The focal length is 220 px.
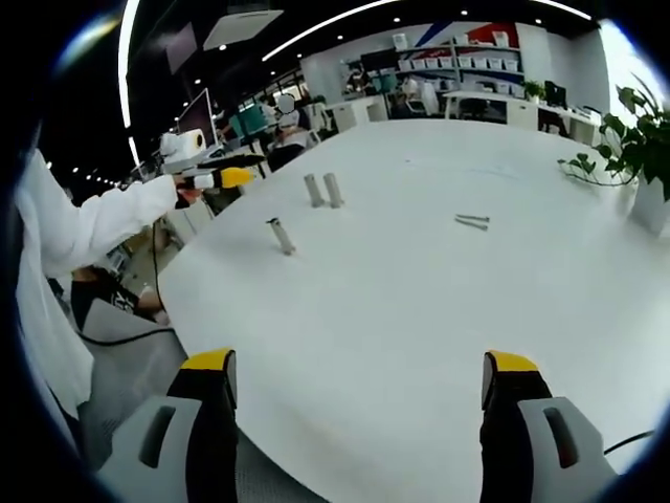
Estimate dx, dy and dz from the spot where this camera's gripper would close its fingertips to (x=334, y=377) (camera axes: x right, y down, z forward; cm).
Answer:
(-1.7, 5.0, 5.8)

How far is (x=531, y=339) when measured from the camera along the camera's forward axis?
147 mm

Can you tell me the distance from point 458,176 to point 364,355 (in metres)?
0.382

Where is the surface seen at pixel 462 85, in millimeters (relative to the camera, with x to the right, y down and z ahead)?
(2418, -3643, 3201)

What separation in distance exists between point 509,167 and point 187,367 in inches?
23.08

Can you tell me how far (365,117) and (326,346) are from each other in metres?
3.790

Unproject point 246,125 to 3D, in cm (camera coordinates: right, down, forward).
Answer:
(-90.5, -116.4, 156.8)

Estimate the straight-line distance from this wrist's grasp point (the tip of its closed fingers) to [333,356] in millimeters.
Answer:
84

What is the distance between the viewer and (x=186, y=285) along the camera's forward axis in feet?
1.195

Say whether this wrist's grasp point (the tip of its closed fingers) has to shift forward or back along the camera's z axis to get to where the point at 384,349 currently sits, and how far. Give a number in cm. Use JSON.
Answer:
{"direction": "forward", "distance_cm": 6.7}

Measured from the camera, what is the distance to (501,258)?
8.85 inches

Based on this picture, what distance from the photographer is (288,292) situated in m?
0.279

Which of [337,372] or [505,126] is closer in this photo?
[337,372]

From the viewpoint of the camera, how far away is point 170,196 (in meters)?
0.269

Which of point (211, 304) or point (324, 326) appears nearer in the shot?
point (324, 326)

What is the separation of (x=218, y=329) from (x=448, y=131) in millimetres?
863

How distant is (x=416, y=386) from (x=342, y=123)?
3.731 metres

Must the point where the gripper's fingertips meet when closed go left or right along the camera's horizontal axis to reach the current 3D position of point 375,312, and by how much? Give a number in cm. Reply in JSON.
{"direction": "right", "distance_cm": 2.4}

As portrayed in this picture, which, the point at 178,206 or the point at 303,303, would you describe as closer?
the point at 303,303

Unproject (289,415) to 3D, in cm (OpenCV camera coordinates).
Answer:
(-5.5, 14.7, 16.2)

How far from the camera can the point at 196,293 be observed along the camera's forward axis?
0.334m

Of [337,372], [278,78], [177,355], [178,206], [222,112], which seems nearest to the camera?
[337,372]

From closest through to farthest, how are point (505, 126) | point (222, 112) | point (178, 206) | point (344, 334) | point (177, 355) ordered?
1. point (344, 334)
2. point (177, 355)
3. point (178, 206)
4. point (505, 126)
5. point (222, 112)

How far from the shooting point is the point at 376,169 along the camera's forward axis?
0.499m

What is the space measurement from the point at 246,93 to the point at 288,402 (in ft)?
7.440

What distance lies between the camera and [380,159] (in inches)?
21.49

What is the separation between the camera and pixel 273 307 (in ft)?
0.873
